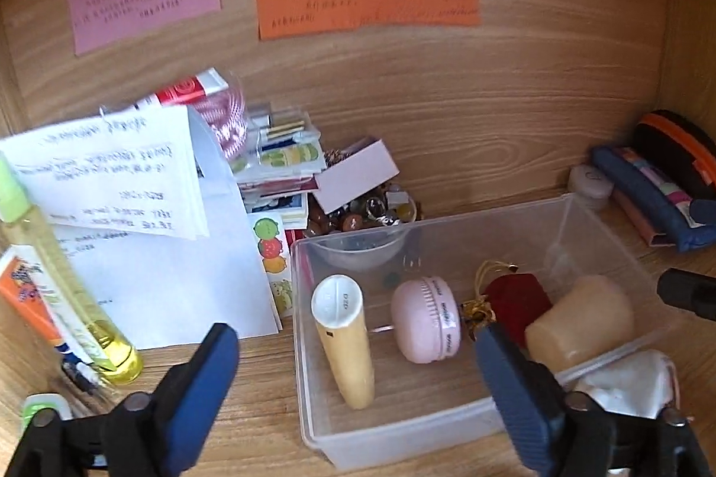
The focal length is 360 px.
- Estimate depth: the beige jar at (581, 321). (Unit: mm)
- Roughly 210 mm.
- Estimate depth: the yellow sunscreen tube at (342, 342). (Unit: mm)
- Roughly 183 mm.
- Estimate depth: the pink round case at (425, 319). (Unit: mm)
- Roughly 228 mm.
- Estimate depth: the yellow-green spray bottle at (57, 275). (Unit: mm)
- Roughly 187 mm.
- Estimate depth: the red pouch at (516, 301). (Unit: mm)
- Roughly 276 mm.
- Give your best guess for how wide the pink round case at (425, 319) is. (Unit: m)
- Roughly 0.045 m.
